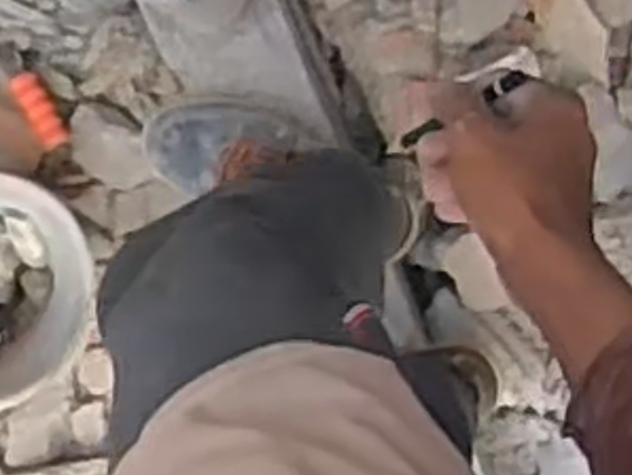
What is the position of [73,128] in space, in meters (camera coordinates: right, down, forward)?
(-0.272, -0.122, 1.498)

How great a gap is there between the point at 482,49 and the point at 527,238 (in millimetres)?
810

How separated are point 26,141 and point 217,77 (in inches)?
12.19

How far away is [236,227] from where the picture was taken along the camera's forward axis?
0.74 m

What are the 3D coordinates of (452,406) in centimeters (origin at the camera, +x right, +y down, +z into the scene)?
(12.5, 15.5, 117.1)

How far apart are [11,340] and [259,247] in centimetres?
85.5

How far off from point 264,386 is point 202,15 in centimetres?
80.5

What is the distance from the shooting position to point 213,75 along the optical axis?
4.312 ft

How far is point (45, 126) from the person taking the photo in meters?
1.46

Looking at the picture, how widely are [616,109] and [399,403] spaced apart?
88.8cm

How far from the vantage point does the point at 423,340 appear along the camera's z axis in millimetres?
1328

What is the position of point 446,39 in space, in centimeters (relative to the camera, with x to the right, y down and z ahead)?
(13.4, -20.3, 132.6)

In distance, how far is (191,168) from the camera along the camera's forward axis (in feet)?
4.16

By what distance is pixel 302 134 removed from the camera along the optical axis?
1301 mm

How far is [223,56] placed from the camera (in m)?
1.30

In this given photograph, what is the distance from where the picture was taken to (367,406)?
0.49 metres

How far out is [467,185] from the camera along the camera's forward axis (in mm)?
577
